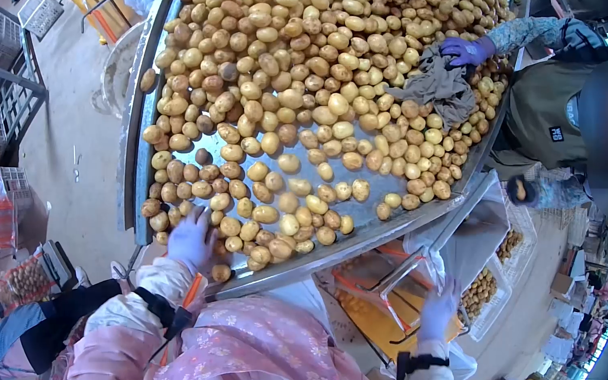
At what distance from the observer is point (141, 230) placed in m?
0.48

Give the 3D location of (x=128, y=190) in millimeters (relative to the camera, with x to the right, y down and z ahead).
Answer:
(-392, 0, 456)

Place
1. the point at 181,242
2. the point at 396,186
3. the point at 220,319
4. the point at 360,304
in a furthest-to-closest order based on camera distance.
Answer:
the point at 360,304
the point at 396,186
the point at 181,242
the point at 220,319

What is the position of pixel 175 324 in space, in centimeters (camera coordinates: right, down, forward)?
(-22.3, 23.8, 34.9)

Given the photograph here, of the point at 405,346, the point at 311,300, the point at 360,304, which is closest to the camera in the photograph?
the point at 311,300

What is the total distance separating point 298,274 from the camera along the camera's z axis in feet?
1.66

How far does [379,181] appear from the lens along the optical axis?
58.3 cm

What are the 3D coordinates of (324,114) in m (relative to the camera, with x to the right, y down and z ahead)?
(0.046, -0.163, 0.523)

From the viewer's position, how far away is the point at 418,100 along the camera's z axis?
0.54 meters

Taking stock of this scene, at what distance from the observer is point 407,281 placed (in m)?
1.28

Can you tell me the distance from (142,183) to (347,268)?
1.05m

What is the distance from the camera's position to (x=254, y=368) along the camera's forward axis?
0.614 feet

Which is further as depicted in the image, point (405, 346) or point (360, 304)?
point (360, 304)

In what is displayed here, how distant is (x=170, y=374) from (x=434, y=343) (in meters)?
0.48

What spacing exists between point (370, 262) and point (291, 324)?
3.703 ft

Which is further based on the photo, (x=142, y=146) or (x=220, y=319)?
(x=142, y=146)

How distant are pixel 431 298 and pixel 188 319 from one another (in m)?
0.51

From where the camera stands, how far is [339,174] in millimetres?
576

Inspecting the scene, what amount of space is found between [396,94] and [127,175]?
25.63 inches

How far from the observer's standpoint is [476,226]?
0.90 m

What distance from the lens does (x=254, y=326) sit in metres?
0.32

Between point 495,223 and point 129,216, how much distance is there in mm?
1262

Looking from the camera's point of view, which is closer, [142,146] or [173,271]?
[173,271]
